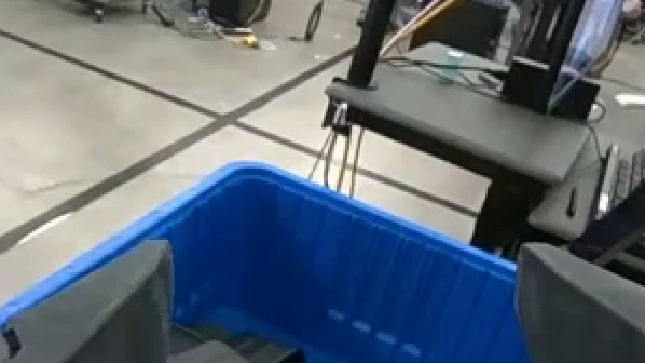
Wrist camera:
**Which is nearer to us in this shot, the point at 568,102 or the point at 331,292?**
point at 331,292

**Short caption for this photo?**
Gripper over a blue bin

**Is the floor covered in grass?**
No, it's a smooth, pale floor with dark lines.

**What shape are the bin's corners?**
The visible far corner of the bin is rounded.

